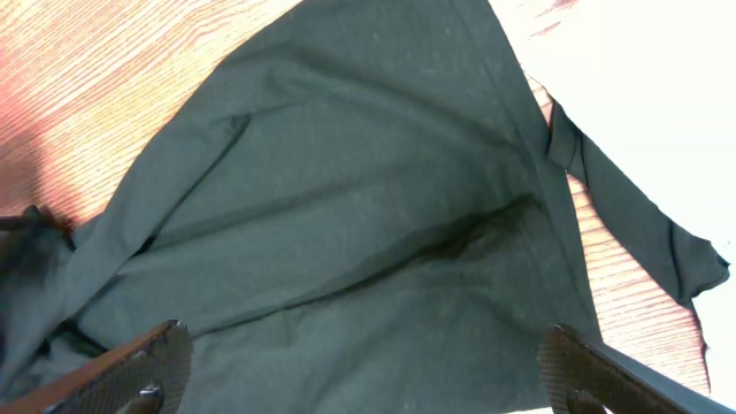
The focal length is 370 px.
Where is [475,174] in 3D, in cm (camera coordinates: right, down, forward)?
(7.5, -2.1, 25.2)

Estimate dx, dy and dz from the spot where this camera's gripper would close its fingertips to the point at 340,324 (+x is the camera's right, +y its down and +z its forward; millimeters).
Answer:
(-18, 60, 200)

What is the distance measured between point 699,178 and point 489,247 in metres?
0.122

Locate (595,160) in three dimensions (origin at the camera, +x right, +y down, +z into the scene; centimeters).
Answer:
(13.8, -2.7, 22.1)

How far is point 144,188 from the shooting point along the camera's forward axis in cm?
31.6

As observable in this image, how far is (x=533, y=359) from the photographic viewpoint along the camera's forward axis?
264 mm

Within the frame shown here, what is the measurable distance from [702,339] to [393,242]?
0.676 ft

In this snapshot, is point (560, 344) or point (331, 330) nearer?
point (560, 344)

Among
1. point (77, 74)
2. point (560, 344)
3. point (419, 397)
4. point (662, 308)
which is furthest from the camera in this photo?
point (77, 74)

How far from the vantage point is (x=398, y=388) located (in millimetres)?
292

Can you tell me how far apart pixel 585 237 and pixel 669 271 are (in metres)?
0.050

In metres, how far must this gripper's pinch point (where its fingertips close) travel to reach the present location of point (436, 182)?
0.179

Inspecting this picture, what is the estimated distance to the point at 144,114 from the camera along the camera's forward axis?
304 mm

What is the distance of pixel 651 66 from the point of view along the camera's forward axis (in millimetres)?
202

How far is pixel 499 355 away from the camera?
269mm

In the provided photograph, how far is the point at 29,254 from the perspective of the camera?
338 mm

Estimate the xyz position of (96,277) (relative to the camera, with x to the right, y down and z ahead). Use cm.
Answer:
(-25.1, 6.8, 34.6)

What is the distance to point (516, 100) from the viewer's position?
238 mm

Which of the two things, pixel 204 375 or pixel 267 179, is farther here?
pixel 204 375

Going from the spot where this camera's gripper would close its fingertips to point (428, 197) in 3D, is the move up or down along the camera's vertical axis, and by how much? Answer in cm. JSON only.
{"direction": "up", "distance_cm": 4.1}

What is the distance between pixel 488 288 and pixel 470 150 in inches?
3.84

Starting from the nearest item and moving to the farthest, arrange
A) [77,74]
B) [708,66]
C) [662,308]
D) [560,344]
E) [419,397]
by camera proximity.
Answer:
[560,344] → [708,66] → [662,308] → [419,397] → [77,74]

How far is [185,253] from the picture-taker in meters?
0.318

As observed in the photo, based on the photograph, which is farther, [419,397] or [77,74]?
[77,74]

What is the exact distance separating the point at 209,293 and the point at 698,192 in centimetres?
35.1

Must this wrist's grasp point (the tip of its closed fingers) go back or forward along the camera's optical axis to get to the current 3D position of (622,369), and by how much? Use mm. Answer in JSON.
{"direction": "back", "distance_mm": 28}

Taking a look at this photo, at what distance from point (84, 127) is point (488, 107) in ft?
1.090
